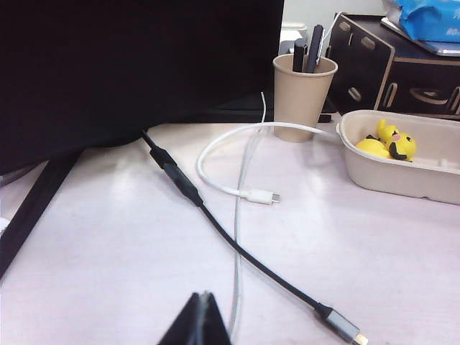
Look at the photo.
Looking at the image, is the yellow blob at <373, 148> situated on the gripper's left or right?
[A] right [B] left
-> A
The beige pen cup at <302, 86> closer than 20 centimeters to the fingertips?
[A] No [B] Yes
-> A
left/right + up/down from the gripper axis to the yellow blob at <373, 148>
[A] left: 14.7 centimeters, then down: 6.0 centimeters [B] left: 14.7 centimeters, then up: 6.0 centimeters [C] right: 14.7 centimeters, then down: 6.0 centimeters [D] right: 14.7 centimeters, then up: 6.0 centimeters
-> C
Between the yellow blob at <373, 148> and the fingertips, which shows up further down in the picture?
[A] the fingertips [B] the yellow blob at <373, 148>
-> A
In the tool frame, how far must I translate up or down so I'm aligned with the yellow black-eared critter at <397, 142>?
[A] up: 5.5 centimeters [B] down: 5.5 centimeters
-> B
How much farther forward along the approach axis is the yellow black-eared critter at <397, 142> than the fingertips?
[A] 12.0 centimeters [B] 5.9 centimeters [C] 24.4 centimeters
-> C
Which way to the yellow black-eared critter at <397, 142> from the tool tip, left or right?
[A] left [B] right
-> B
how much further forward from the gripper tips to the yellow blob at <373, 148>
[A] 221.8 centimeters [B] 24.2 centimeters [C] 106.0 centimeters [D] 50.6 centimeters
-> B
